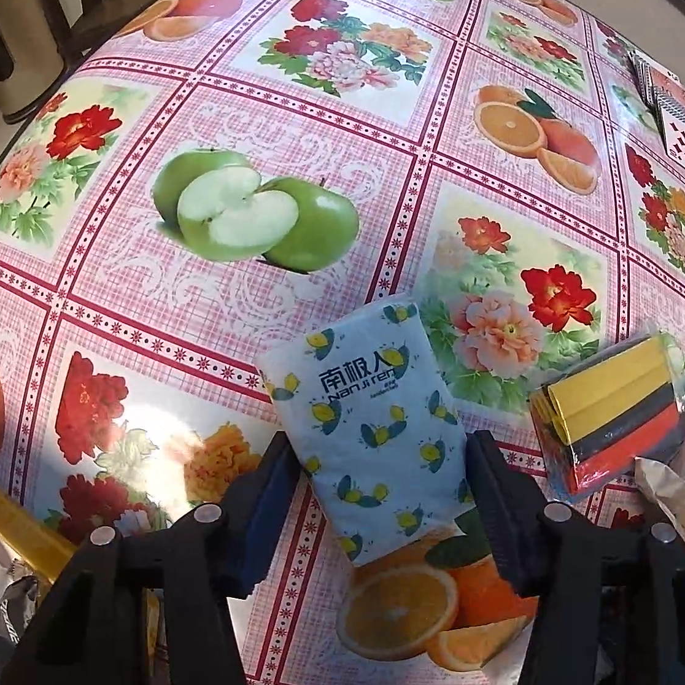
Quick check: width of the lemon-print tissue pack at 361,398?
4.8 centimeters
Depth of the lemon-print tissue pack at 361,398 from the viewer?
10.6 centimeters
